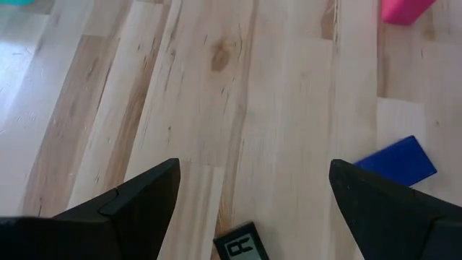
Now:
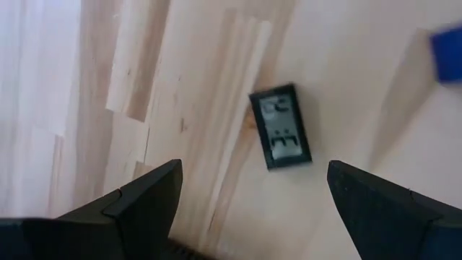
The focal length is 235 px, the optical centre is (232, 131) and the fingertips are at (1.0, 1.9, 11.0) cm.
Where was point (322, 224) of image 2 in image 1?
out of view
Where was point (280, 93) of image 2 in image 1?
[241, 234]
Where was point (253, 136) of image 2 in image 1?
out of view
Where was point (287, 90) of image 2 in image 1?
[248, 229]
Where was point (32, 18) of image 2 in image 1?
out of view
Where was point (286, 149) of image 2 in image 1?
out of view
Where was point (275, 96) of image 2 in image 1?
[237, 237]
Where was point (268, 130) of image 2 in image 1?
out of view
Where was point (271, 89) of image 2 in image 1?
[233, 232]
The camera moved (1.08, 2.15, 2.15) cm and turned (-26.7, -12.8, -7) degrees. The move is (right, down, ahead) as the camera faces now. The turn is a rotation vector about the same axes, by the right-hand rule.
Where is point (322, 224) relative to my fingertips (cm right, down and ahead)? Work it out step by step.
Same point in image 1: out of view, so can't triangulate
Depth ≈ 19.8 cm
Right of the camera = (x - centre x) × depth / focal length = (322 - 232) × 19.8 / 235 = 7.6 cm
Down from the camera = (y - centre y) × depth / focal length = (224 - 131) × 19.8 / 235 = 7.8 cm
From the fingertips = (right, down, depth) - fingertips = (7.6, 7.8, 19.8) - (1.0, 1.9, 11.0) = (6.6, 5.9, 8.8) cm
Between the fingers? no
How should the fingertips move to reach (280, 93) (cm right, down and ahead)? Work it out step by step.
Same point in image 1: (241, 234)
Lens distortion: small
Corrected for the turn = (241, 234) rotated by (26.7, 12.8, 7) degrees = (287, 123)
Disparity in y = 123 - 93 = 30 px
Pixels from centre = 123 - 131 = -8 px
Depth = (focal length × move down - pixels from centre × move ahead) / disparity = (235 × 2.15 - (-8) × 2.15) / 30 = (505.25 - (-17.2)) / 30 = 522.45 / 30 = 17.4 cm
Right of the camera = (x - centre x) × depth / focal length = (280 - 232) × 17.4 / 235 = 3.6 cm
Down from the camera = (y - centre y) × depth / focal length = (93 - 131) × 17.4 / 235 = -2.8 cm
From the fingertips = (right, down, depth) - fingertips = (3.6, -2.8, 17.4) - (1.0, 1.9, 11.0) = (2.6, -4.7, 6.4) cm
Between the fingers? no
